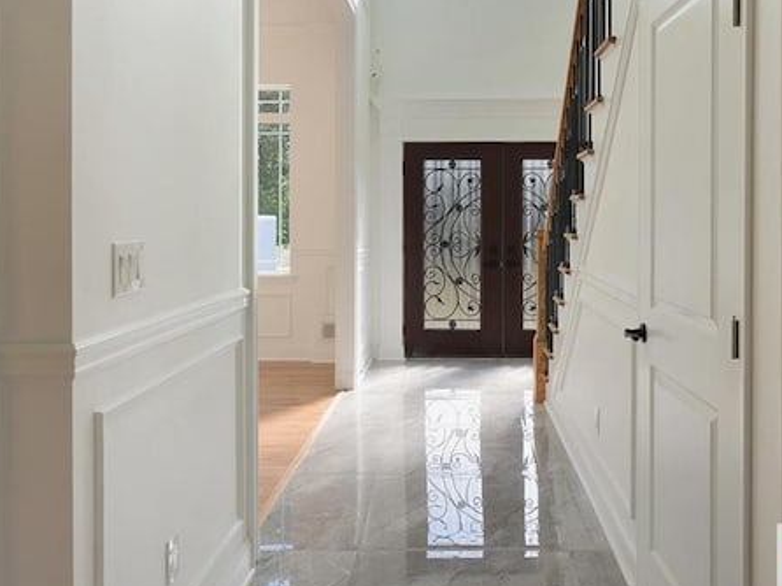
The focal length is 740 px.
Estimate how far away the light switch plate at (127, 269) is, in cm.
176.0
